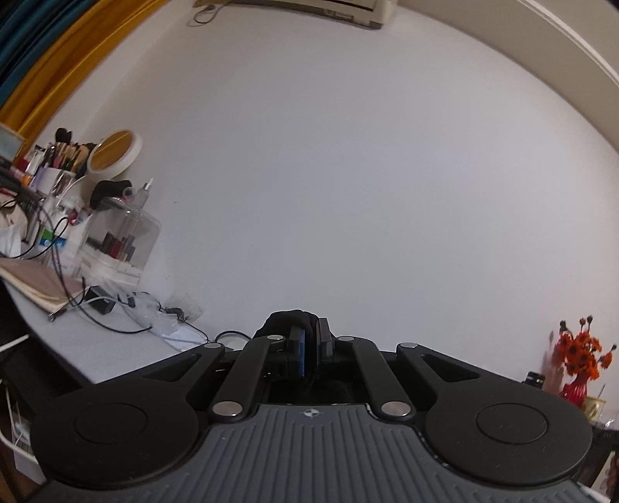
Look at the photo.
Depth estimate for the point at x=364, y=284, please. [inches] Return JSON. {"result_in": 29.9}
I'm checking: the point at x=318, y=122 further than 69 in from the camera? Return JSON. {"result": false}
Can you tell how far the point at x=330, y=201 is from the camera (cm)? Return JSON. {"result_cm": 79.3}
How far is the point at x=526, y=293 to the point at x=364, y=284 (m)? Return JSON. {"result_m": 0.574}
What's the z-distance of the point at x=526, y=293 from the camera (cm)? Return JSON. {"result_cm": 74.2}
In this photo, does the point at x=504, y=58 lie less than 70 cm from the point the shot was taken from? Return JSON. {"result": false}
